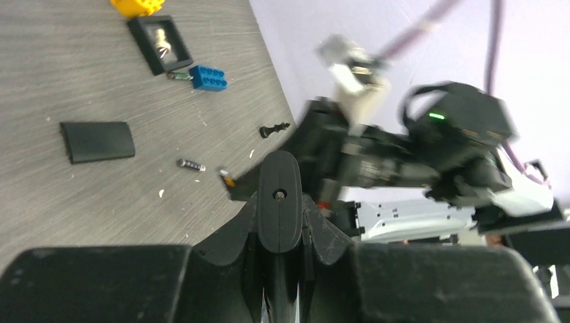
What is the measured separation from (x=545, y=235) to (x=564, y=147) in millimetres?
327

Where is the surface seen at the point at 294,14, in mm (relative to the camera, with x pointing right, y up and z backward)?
(22, 367, -719)

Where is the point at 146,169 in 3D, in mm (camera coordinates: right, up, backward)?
(-158, -8, -330)

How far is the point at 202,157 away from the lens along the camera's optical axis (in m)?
0.422

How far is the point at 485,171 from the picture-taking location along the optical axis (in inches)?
11.10

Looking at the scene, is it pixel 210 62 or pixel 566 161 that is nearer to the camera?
pixel 210 62

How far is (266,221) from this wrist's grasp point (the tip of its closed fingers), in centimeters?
6.4

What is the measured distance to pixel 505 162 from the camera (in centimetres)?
32.9

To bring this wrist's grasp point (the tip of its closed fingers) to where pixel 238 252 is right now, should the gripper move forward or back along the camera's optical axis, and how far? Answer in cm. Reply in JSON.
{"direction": "back", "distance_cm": 7.7}

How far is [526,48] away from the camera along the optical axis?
0.624m

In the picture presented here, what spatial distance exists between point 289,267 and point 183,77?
1.290 feet

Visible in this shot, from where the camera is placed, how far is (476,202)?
297 mm

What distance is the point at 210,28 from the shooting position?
1.720 ft

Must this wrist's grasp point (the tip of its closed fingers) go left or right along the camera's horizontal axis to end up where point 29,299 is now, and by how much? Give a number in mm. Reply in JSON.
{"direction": "left", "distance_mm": 24}

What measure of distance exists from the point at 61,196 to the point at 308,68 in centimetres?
63.5

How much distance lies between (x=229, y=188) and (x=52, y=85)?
18.4 centimetres

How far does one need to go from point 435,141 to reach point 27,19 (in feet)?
1.213

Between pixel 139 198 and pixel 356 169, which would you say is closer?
pixel 356 169

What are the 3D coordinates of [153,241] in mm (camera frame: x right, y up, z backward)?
(-144, -86, -316)

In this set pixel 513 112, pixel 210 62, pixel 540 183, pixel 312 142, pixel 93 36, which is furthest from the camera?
pixel 513 112

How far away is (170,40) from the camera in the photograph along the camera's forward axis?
40.2 centimetres

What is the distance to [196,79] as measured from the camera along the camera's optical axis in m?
0.438

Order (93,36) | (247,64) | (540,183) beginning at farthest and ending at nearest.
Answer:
1. (247,64)
2. (540,183)
3. (93,36)

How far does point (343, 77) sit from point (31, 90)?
0.858 ft

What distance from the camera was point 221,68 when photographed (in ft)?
1.737

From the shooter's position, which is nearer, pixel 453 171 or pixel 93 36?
pixel 453 171

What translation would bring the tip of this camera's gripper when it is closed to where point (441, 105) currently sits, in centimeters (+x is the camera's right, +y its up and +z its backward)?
(12.5, 6.2, -7.6)
